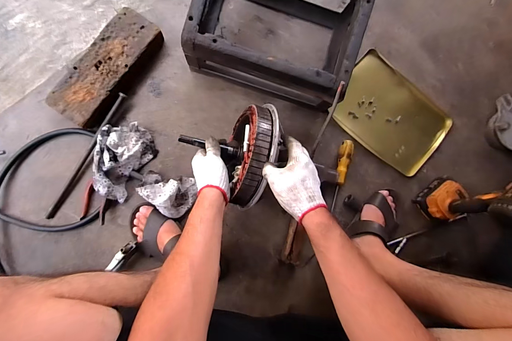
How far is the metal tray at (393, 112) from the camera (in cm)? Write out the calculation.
Edge pixels: (351, 74), (436, 149)
Physical span ~ 30.2 cm
Span in pixels = sqrt((436 - 351)**2 + (149 - 74)**2) = 113 px
Focal length ~ 260 px
Depth = focal length * physical span / span in pixels = 260 * 30.2 / 113 = 69.5 cm
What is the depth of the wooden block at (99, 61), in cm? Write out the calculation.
Edge pixels: (149, 20), (64, 116)
Physical span ~ 30.1 cm
Span in pixels = sqrt((149 - 64)**2 + (116 - 20)**2) = 128 px
Depth = focal length * physical span / span in pixels = 260 * 30.1 / 128 = 61.1 cm
